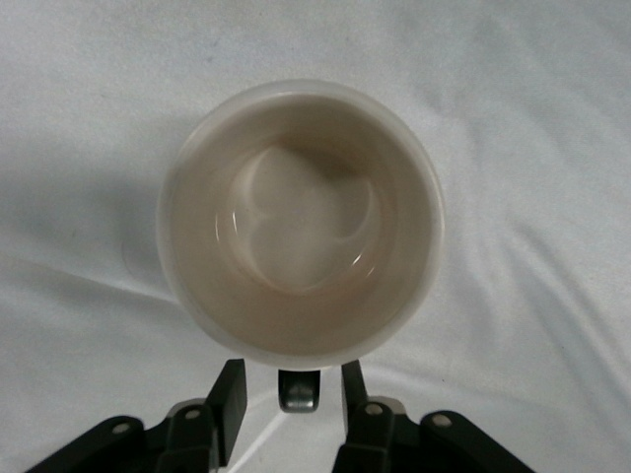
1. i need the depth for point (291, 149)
Roughly 9.6 in
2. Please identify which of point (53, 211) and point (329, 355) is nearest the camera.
Point (329, 355)
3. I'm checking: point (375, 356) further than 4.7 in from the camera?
Yep
